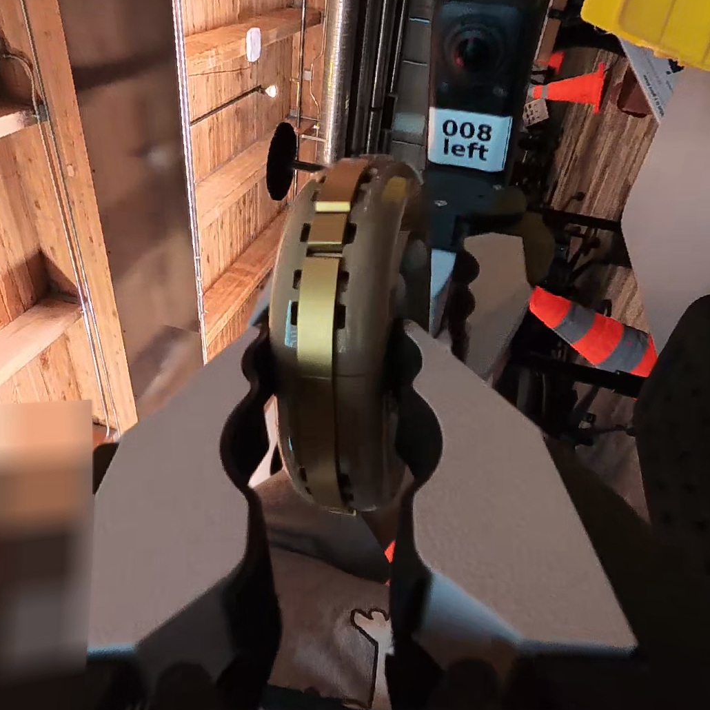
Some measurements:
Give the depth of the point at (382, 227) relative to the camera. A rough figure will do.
12 cm.
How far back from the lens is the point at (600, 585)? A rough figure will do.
7 cm.
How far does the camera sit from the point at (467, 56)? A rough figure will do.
24 cm.
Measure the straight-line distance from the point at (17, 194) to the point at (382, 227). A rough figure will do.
387 cm.
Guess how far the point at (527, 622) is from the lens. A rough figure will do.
7 cm.
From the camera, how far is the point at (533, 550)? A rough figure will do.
7 cm.
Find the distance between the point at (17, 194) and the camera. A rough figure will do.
328 cm.
